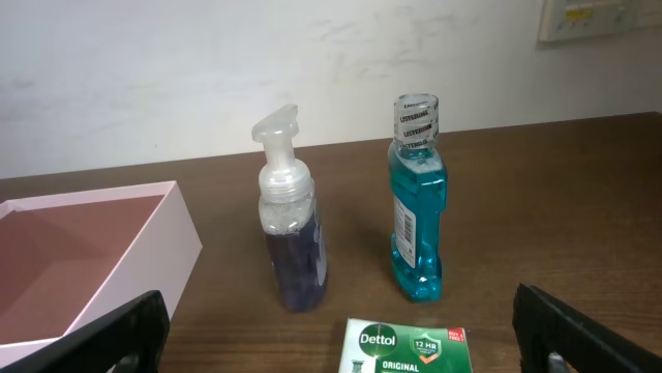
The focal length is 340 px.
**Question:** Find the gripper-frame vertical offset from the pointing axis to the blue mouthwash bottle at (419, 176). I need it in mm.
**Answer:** 20 down

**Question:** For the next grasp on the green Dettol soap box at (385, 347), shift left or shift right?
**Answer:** right

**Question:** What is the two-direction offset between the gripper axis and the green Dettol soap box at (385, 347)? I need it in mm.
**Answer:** 39 to the right; 129 down

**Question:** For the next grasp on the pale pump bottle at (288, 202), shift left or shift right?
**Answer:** left

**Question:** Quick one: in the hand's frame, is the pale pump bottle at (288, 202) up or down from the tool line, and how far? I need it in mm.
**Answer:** 46 down

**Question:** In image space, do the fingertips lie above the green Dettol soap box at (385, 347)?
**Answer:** yes

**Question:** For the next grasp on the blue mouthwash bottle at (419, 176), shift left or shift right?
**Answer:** right

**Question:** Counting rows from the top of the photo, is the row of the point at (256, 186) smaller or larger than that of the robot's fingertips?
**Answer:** smaller

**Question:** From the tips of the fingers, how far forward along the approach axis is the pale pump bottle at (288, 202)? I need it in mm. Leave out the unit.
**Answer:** 153

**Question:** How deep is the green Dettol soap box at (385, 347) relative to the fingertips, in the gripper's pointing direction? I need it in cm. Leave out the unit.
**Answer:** 9.4

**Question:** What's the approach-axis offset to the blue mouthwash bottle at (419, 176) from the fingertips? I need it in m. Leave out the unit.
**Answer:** 0.143

